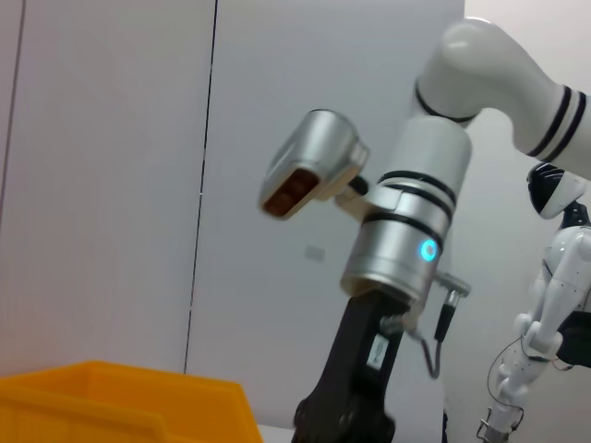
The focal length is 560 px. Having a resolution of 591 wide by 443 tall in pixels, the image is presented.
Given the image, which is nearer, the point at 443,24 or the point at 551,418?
the point at 443,24

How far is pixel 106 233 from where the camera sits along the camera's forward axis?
2.261 ft

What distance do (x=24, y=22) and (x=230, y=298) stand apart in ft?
1.603

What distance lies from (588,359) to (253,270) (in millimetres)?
1521

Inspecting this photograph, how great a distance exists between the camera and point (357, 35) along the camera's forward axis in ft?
2.848

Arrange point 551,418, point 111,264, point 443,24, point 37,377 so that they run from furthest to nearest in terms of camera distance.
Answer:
point 551,418, point 443,24, point 111,264, point 37,377

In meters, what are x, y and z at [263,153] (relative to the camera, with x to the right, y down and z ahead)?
(-0.041, -0.112, 0.889)

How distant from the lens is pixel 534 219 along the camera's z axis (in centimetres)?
230.2

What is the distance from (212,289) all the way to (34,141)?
1.298 ft

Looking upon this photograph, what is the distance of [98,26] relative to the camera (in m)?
0.649

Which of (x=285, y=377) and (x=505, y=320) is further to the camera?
(x=505, y=320)

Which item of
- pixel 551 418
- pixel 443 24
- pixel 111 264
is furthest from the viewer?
pixel 551 418

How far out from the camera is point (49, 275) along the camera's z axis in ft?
1.974

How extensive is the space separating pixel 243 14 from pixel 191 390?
60.7cm

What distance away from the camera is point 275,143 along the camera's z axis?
885 mm

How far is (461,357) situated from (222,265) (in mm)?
1711

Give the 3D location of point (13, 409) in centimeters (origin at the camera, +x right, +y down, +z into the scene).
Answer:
(-23.9, 16.1, 49.2)

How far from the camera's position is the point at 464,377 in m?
2.307

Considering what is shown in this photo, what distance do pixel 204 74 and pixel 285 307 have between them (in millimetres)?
391

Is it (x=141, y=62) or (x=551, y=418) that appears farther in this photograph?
(x=551, y=418)

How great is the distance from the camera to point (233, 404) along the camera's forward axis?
55.1 cm

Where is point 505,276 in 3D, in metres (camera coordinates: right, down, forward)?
(0.879, 0.213, 2.306)

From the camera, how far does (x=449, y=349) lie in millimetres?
2336
